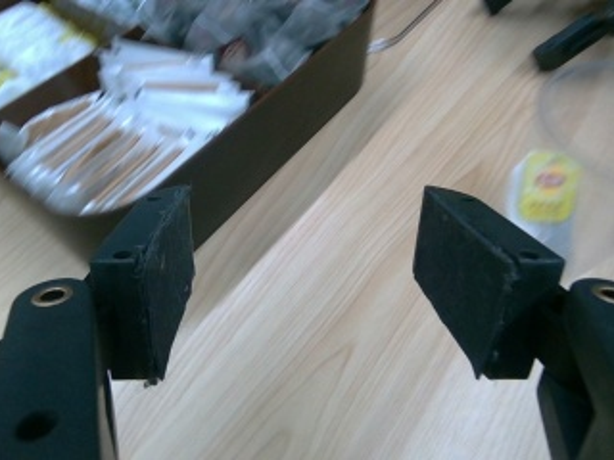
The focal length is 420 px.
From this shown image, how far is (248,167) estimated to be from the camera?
0.764 feet

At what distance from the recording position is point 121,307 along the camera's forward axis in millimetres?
74

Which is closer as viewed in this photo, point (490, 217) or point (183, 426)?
point (490, 217)

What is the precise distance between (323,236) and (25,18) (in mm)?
277

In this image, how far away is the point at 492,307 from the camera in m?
0.082

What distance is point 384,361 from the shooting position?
202mm

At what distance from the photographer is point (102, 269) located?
0.235 feet

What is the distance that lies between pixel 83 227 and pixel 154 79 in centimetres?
10.2

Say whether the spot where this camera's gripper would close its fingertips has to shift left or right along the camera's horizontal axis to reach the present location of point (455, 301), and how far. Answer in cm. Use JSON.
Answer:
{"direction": "right", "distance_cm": 3.1}

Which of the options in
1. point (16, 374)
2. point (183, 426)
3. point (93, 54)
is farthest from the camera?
point (93, 54)

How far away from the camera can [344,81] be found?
27.9cm

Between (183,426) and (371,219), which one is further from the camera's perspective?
(371,219)

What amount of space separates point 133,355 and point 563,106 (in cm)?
33.2

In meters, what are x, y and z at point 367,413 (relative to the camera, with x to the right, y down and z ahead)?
(0.027, 0.082, 0.188)

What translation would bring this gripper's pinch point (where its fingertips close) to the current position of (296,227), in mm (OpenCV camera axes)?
(-8, -4, 131)

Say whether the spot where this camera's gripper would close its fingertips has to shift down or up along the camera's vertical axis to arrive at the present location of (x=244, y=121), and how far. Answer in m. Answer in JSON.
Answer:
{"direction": "up", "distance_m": 0.056}

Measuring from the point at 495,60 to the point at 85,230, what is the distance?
12.60 inches

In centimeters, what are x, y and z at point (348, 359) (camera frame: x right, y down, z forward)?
(1.9, 6.2, 20.1)

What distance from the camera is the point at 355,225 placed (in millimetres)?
245

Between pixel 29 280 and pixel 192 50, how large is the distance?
0.533ft

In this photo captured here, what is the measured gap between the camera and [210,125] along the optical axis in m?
0.218

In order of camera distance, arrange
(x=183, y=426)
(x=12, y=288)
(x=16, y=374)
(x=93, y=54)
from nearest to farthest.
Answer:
(x=16, y=374), (x=183, y=426), (x=12, y=288), (x=93, y=54)

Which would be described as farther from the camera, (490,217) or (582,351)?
(490,217)

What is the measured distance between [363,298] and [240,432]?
0.088 meters

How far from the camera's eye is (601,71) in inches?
12.86

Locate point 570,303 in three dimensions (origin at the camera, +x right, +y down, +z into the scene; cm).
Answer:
(4.5, 1.3, 7.4)

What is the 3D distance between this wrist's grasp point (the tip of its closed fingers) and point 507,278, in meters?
0.049
